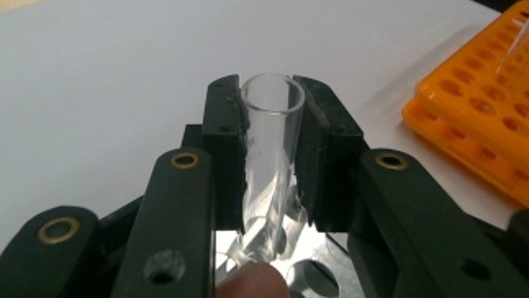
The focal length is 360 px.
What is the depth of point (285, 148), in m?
0.088
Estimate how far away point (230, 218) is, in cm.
8.5
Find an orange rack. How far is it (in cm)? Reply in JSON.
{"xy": [503, 126], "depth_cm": 22.5}
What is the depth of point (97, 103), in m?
0.268
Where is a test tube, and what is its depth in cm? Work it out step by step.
Pixel: (271, 92)
Endpoints: (270, 259), (272, 74)
Size in pixels = √((272 − 270)² + (259 − 74)²) = 185 px
Physical size ≈ 5.1 cm
Depth = focal length × physical size ÷ size in pixels = 360 × 5.1 ÷ 185 = 9.9 cm
